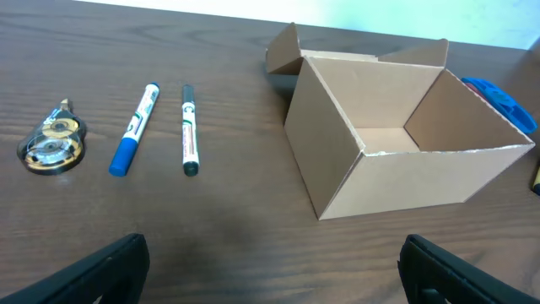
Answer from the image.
Lining my fingers up with the markers at (x=190, y=139) takes a sideways move of eight centimetres left.
In the gripper's forward direction, the gap from the tips to the markers at (x=190, y=139) measures nineteen centimetres.
